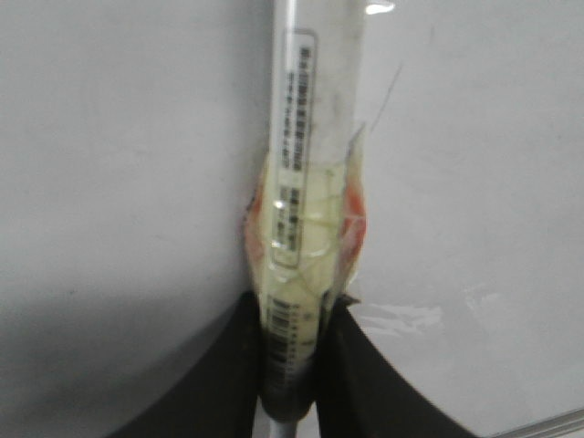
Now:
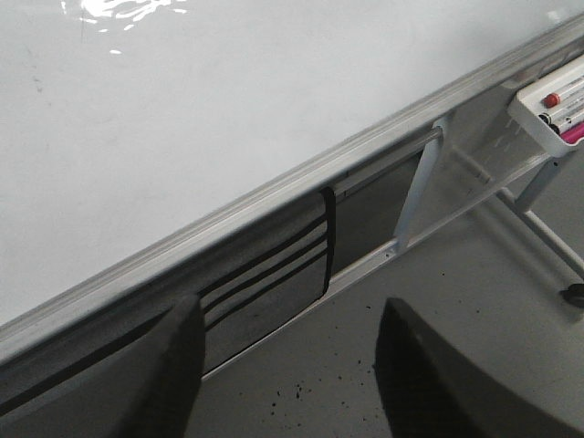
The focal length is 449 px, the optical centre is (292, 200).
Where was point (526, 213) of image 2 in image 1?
out of view
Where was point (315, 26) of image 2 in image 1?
out of view
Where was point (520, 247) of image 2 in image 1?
out of view
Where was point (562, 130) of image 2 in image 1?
out of view
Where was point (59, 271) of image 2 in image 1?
out of view
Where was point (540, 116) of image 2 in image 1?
out of view
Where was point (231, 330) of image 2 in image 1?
out of view
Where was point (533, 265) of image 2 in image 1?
out of view
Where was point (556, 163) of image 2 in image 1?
out of view
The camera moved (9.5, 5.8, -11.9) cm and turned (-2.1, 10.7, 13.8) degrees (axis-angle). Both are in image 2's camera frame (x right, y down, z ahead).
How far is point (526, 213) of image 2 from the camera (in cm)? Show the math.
In image 1: out of view, so can't triangulate
Depth by eye ≈ 112.1 cm
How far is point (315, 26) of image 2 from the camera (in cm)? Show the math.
In image 1: out of view, so can't triangulate
Depth by eye ≈ 27.3 cm
